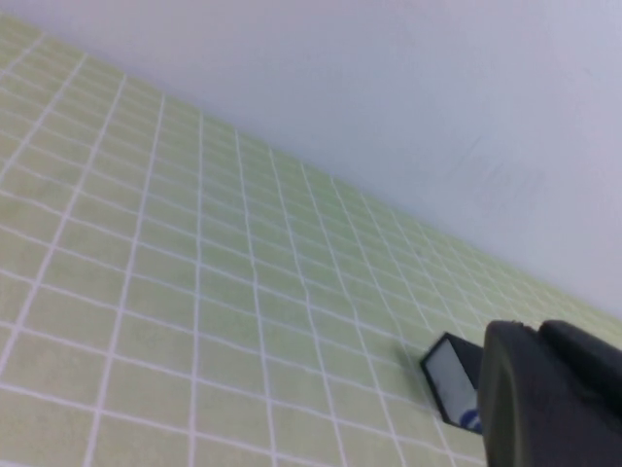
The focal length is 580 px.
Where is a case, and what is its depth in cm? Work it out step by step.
Pixel: (449, 380)
Opposite edges: (450, 423), (451, 334)
Apparent size = sqrt((451 - 450)^2 + (423 - 334)^2) = 89 px
True size: about 7.1 cm
Distance from the camera = focal length * true size / apparent size = 580 * 7.1 / 89 = 46.3 cm
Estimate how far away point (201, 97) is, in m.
0.756
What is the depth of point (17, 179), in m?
0.419
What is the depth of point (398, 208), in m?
0.857
